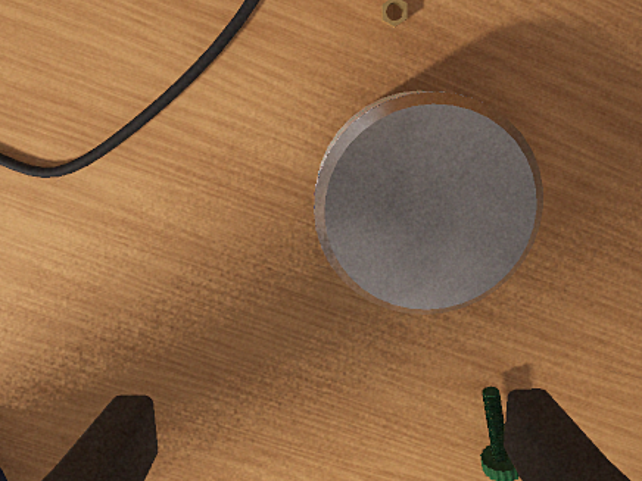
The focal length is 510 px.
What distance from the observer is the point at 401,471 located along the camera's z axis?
262 millimetres

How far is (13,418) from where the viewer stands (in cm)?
25.8

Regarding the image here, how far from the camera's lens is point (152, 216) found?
0.740 ft

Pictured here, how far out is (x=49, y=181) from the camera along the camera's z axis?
22.2 centimetres

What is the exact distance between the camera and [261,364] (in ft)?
0.806

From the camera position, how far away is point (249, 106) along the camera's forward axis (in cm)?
21.1

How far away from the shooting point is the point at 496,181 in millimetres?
182

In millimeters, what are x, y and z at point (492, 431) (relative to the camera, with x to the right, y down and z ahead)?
(79, 88, 240)

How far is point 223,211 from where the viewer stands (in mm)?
224

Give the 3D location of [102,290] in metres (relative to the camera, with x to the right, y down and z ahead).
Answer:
(-0.099, 0.022, 0.236)
